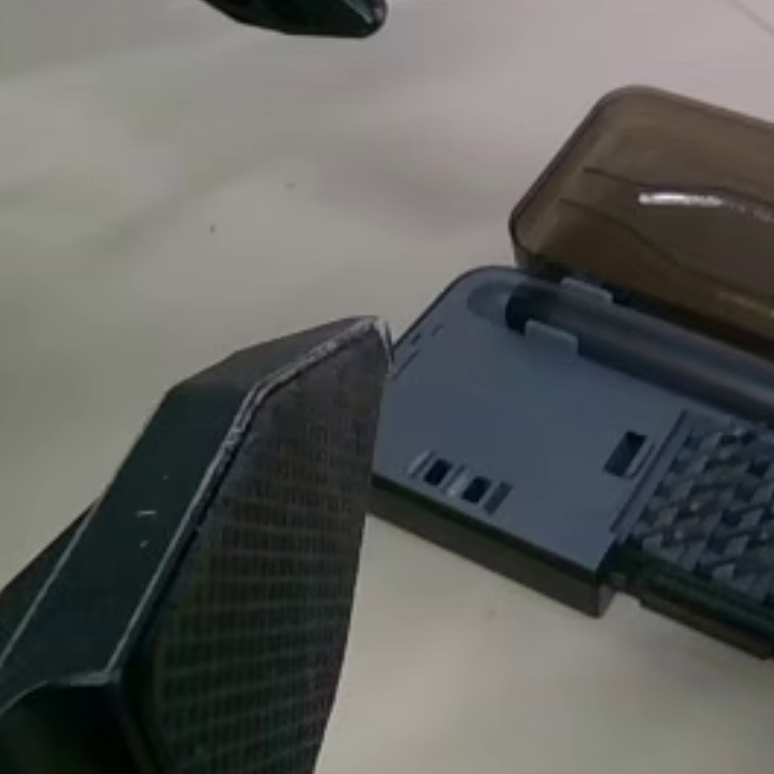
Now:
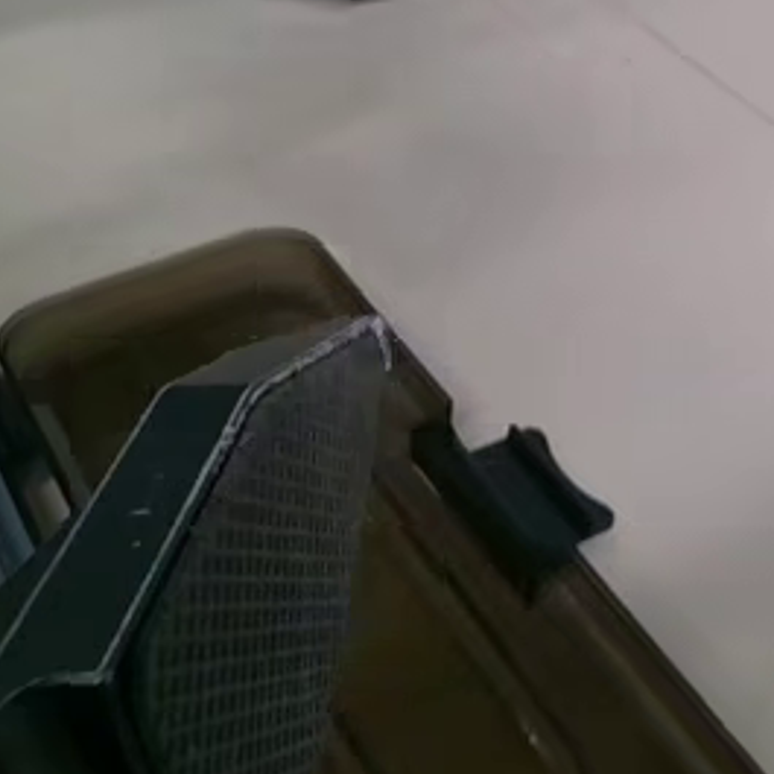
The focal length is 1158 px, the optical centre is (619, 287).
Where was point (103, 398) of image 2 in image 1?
hidden
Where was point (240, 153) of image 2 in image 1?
[383, 154]
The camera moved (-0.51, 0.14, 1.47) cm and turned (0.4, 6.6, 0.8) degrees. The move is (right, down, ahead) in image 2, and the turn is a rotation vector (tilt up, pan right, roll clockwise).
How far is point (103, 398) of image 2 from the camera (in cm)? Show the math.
Same point in image 1: hidden, so can't triangulate
Depth ~ 26.6 cm
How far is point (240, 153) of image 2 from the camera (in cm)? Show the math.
Same point in image 1: (383, 154)
Lens distortion: small
With the camera's turn undone = (383, 154) rotated by (-0.4, -6.6, -0.8) degrees = (238, 163)
Parallax in y = 163 - 153 = 10 px
Pixels from centre = 163 - 287 = -124 px
Depth = (focal length * move down - pixels from centre * move ahead) / parallax = (1158 * 0.14 - (-124) * 1.47) / 10 = (162.12 - (-182.28)) / 10 = 344.4 / 10 = 34.4 cm
